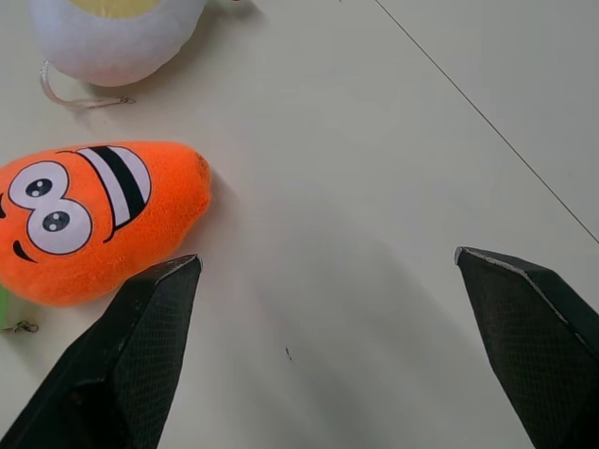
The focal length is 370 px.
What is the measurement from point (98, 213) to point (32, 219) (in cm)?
2.4

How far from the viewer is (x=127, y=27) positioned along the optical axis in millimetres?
178

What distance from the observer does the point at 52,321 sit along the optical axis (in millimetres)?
180

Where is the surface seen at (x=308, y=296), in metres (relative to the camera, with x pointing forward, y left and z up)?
(0.188, -0.005, -0.036)

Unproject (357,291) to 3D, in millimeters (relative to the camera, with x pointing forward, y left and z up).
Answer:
(189, -29, -34)

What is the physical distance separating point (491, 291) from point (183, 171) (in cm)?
13.5

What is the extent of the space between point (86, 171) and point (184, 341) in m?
0.101

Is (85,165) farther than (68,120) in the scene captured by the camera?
No

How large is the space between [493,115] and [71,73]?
24.9 centimetres

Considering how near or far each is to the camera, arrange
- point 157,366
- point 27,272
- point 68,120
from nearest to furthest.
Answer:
1. point 157,366
2. point 27,272
3. point 68,120

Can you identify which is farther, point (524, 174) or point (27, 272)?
point (524, 174)

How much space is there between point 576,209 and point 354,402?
17.8 cm

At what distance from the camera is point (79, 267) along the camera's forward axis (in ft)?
0.483

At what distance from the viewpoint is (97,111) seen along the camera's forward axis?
8.49 inches

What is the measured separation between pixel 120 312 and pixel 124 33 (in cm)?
16.6

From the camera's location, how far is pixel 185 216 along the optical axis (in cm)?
17.0

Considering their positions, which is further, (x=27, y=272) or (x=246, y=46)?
(x=246, y=46)

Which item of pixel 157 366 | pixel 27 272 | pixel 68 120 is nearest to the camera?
pixel 157 366

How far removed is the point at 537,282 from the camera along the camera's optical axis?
0.071 meters

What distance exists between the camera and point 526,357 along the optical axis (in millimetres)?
72

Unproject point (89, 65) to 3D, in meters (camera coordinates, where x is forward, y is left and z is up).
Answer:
(0.183, 0.106, 0.080)

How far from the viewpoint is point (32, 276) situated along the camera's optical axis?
0.469 feet

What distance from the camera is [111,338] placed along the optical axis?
61 millimetres
